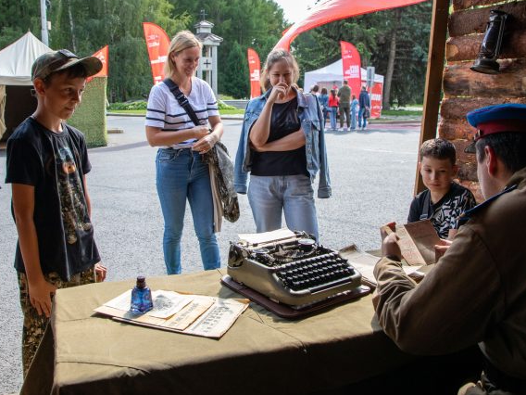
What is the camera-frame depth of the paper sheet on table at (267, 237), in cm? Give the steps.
Opposite edges: (238, 241), (296, 233)
Real size across the view ≈ 27.8 cm
Size in pixels = √((296 − 238)² + (241 − 233)²) = 59 px
Focal length ≈ 470 px
Distance = focal length × real size / size in pixels = 470 × 27.8 / 59 = 221.5 cm
